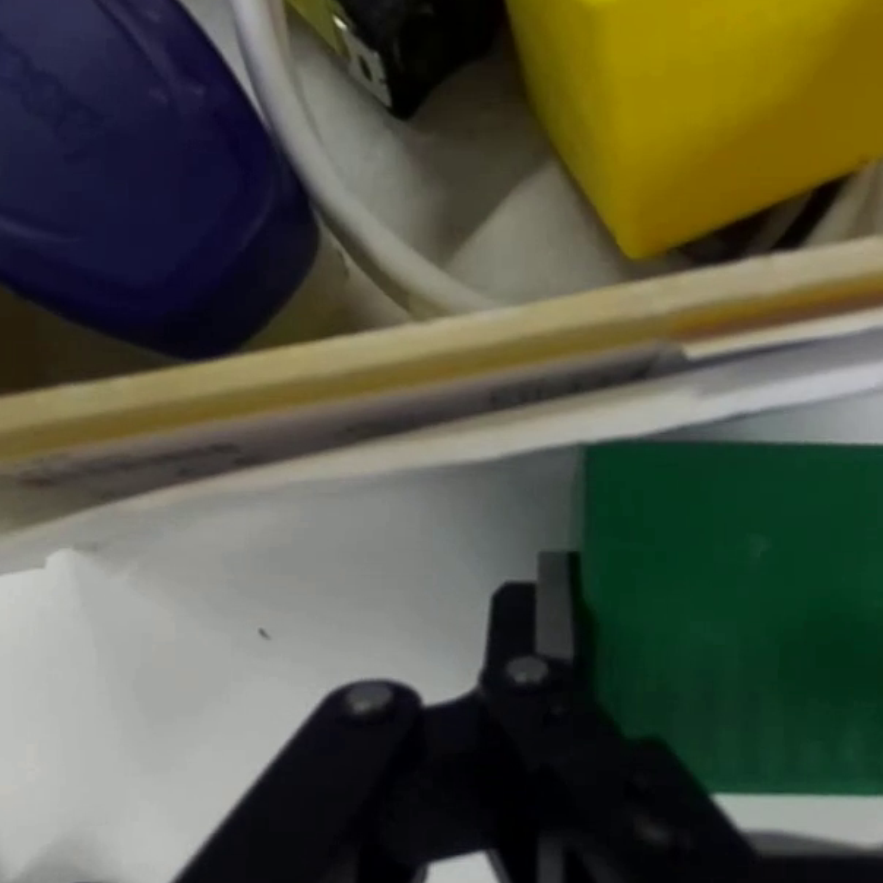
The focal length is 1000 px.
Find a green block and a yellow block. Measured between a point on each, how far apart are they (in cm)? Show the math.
Green block: at (756, 508), depth: about 15.0 cm
Yellow block: at (725, 100), depth: about 14.8 cm
Offset in the image plane: about 6.1 cm
Depth offset = 15.0 - 14.8 = 0.2 cm
Straight-line distance = sqrt(offset in the image plane^2 + depth offset^2) = sqrt(6.1^2 + 0.2^2) = 6.1 cm
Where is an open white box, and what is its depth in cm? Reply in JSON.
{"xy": [550, 331], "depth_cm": 9.4}
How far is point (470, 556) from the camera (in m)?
0.191
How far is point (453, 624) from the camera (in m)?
0.189
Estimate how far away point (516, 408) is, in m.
0.104
